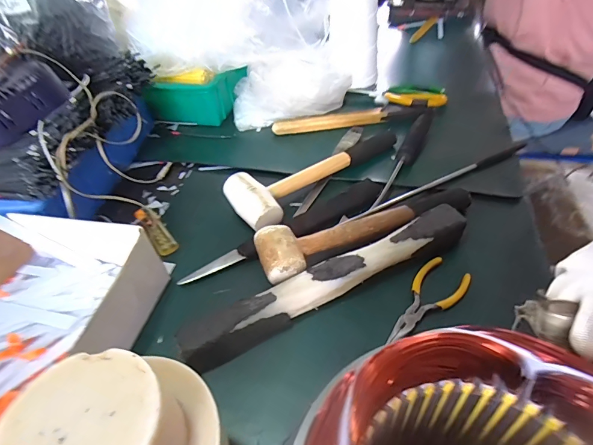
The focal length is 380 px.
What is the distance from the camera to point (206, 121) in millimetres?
654

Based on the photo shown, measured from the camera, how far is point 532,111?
39.36 inches

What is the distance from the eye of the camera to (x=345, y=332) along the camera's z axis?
37.3cm

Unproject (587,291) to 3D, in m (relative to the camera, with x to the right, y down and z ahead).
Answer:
(0.131, 0.031, 0.171)

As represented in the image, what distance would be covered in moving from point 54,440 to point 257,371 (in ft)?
0.616

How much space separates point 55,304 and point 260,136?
1.237 ft

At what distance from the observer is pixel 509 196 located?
476 mm

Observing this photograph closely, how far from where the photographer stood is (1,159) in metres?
0.436

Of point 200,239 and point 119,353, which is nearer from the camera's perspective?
point 119,353

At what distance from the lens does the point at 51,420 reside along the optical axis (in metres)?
0.182

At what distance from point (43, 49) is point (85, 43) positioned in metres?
0.059

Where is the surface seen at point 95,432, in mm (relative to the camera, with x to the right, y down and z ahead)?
(-93, 97, 176)

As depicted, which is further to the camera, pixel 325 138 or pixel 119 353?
pixel 325 138

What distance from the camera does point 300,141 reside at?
61.4 centimetres

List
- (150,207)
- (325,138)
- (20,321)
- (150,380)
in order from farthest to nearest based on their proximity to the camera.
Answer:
(325,138), (150,207), (20,321), (150,380)

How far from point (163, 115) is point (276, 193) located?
1.050 feet

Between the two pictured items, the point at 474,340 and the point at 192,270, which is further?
the point at 192,270

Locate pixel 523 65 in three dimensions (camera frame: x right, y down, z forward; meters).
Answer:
(0.584, -0.404, 0.978)

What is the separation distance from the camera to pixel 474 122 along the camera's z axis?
2.023 feet

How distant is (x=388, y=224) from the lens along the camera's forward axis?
1.408ft

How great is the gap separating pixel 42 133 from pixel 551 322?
1.689ft

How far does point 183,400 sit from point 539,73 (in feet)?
3.682

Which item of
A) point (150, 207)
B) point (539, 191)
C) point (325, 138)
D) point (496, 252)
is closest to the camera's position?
point (496, 252)
